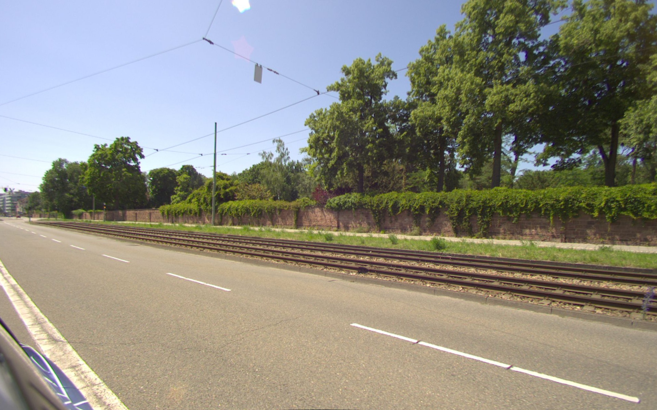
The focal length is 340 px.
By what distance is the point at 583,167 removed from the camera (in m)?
51.6

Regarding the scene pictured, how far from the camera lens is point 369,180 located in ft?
118

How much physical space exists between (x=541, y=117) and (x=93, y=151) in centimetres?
7907

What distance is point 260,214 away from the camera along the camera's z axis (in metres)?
34.0

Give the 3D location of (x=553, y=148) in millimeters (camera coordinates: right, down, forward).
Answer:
(18278, -4316, 27139)

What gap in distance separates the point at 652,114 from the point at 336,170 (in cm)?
1920

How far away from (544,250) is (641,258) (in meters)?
2.43

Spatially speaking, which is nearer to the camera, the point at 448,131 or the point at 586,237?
the point at 586,237

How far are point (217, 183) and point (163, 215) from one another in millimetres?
15044

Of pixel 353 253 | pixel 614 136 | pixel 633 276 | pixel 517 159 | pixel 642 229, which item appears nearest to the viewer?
pixel 633 276

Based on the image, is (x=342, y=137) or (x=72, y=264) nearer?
(x=72, y=264)

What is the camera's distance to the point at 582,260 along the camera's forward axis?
10.4 meters

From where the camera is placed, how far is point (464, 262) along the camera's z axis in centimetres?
1057

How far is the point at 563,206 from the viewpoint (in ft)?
56.5

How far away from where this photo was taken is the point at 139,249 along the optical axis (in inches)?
573

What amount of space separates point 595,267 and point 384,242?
782cm

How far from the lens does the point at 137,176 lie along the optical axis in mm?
67293

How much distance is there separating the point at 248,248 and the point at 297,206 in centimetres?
1528

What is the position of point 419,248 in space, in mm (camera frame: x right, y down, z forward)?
(3928, 1787, 14027)

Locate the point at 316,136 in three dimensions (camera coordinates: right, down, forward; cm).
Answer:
(-62, -552, 2886)

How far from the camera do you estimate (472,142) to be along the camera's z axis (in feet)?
71.7

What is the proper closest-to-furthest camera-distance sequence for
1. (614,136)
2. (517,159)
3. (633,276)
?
1. (633,276)
2. (614,136)
3. (517,159)

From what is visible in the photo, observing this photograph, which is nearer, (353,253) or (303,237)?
(353,253)
